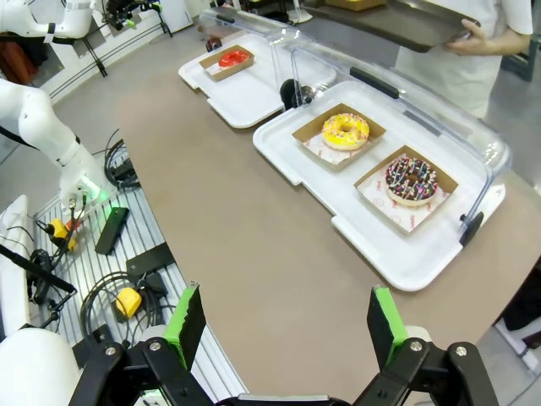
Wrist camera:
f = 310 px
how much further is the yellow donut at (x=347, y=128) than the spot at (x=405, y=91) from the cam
8.5 inches
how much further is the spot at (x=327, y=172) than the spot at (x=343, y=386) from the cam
8.0 inches
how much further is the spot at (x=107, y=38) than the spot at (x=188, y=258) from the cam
109.1 inches
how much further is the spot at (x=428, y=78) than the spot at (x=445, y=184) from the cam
9.9 inches
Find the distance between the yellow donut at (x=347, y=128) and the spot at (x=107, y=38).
165.7 inches
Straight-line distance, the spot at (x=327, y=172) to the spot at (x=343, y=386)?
14.7 inches
